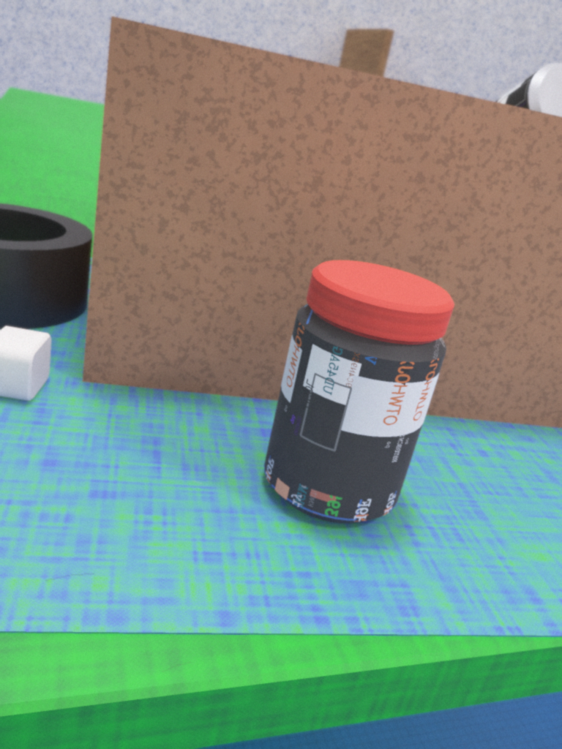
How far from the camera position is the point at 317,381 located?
0.246 meters

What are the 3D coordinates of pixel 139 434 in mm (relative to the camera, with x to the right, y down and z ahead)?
(-66, 28, 304)

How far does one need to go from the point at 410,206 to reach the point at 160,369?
15.2cm

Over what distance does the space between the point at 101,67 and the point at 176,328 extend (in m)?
3.335

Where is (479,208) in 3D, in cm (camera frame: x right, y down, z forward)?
(10.1, -8.5, 33.5)

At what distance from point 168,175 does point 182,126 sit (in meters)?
0.023

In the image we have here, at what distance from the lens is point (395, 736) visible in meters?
1.136

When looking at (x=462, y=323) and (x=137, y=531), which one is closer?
(x=137, y=531)

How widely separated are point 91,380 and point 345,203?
0.157 m

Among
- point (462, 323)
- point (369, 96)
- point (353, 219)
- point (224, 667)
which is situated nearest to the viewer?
point (224, 667)

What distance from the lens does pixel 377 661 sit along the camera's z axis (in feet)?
0.690

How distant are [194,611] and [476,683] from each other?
4.05 inches

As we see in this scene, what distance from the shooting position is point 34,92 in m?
1.779

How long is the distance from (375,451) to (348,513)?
0.097ft

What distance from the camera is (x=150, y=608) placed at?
210 millimetres

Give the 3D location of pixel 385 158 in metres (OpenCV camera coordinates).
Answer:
(0.050, -0.104, 0.316)

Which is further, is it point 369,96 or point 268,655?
point 369,96

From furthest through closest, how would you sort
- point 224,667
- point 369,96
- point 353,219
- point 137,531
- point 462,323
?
point 462,323
point 353,219
point 369,96
point 137,531
point 224,667

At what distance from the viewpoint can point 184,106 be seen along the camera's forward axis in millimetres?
291

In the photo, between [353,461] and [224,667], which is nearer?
[224,667]

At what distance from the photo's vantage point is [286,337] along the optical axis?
1.142 ft

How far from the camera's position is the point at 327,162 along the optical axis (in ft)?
1.024

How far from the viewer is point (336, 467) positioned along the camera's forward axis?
25.4 cm
